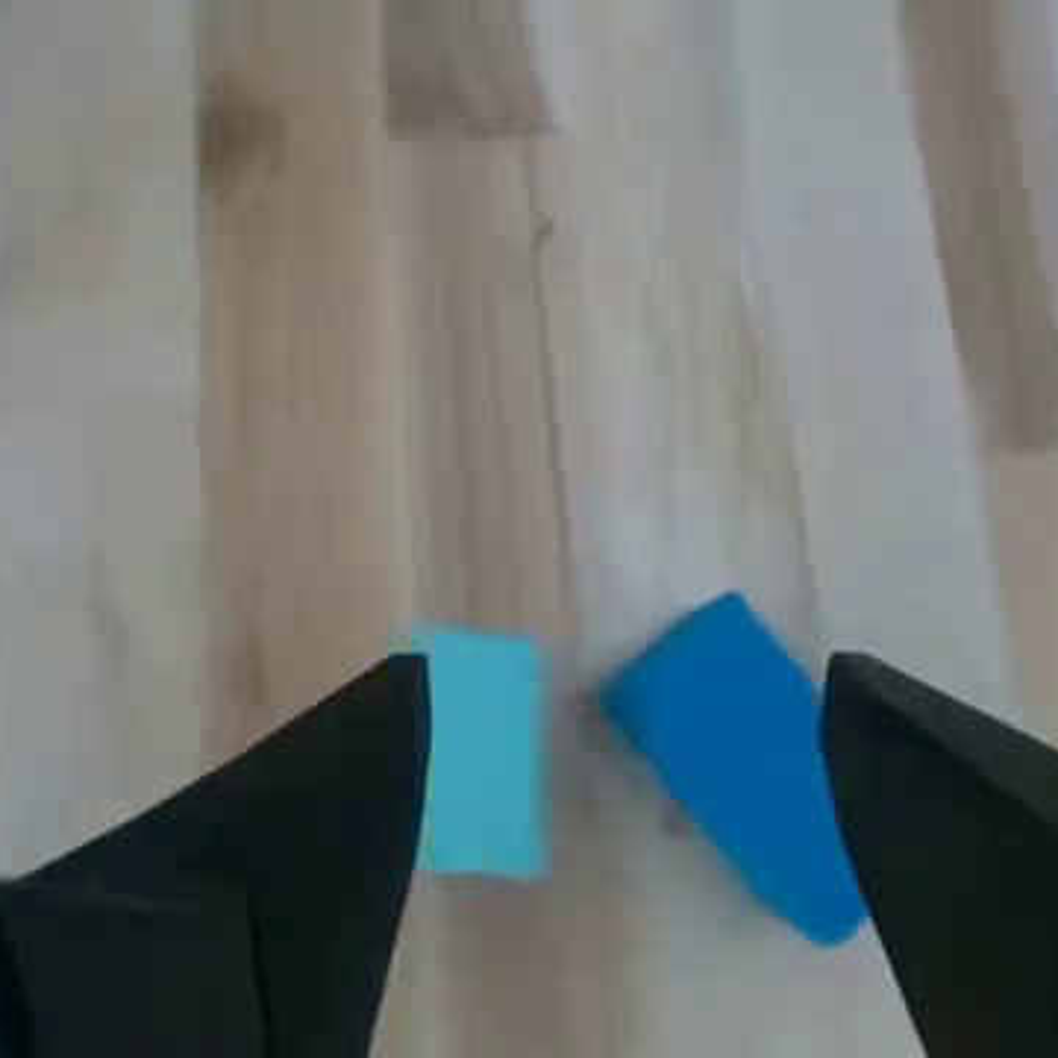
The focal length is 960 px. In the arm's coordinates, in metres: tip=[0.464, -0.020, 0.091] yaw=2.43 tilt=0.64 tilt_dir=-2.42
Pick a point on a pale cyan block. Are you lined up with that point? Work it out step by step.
Pale cyan block: pixel (480, 753)
Going straight down, the gripper lands at: (545, 745)
Offset right in the picture ~ -0.014 m
Offset up in the picture ~ -0.003 m
Picture right, in the arm's axes = (cos(yaw), sin(yaw)) = (cos(2.43), sin(2.43)) = (-0.757, 0.653)
Picture up, in the arm's axes = (-sin(yaw), cos(yaw)) = (-0.653, -0.757)
Move = offset right * picture right + offset up * picture up = -0.014 * (-0.757, 0.653) + (-0.003) * (-0.653, -0.757) = (0.013, -0.007) m
Goal = tip + move = (0.464, -0.020) + (0.013, -0.007) = (0.477, -0.027) m
Length of the move = sqrt(0.013**2 + (-0.007)**2) = 0.015 m
Lined up (within 0.02 m)? 0.015 < 0.02, so yes
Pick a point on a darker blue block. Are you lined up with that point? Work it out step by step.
Darker blue block: pixel (745, 756)
Going straight down, the gripper lands at: (545, 745)
Offset right in the picture ~ 0.035 m
Offset up in the picture ~ -0.003 m
Picture right, in the arm's axes = (cos(yaw), sin(yaw)) = (cos(2.43), sin(2.43)) = (-0.757, 0.653)
Picture up, in the arm's axes = (-sin(yaw), cos(yaw)) = (-0.653, -0.757)
Move = offset right * picture right + offset up * picture up = 0.035 * (-0.757, 0.653) + (-0.003) * (-0.653, -0.757) = (-0.025, 0.025) m
Goal = tip + move = (0.464, -0.020) + (-0.025, 0.025) = (0.439, 0.005) m
Length of the move = sqrt((-0.025)**2 + 0.025**2) = 0.035 m
Lined up (within 0.02 m)? 0.035 >= 0.02, so no
